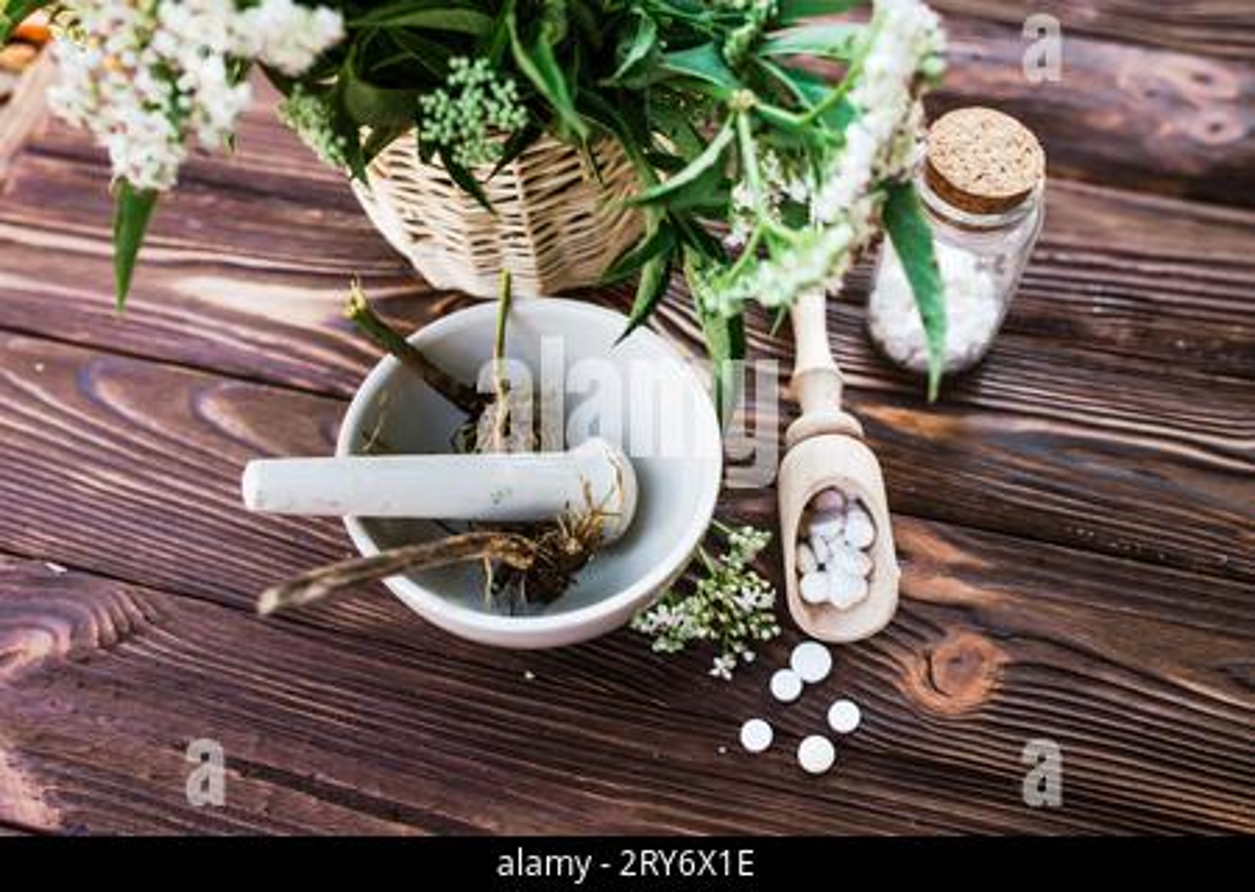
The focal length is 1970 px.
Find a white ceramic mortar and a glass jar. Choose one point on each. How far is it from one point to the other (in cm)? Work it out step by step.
White ceramic mortar: at (592, 405), depth ≈ 63.5 cm
Glass jar: at (963, 271), depth ≈ 67.3 cm
Gap in the image plane ≈ 13.5 cm
Depth gap = 67.3 - 63.5 = 3.8 cm
Straight-line distance = sqrt(gap in the image plane^2 + depth gap^2) = sqrt(13.5^2 + 3.8^2) = 14.0 cm
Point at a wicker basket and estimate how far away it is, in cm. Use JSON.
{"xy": [522, 227], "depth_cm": 61.8}
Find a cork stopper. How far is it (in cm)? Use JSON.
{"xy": [983, 160], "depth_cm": 62.0}
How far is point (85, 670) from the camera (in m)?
0.652
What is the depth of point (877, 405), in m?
0.683
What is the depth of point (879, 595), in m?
0.643
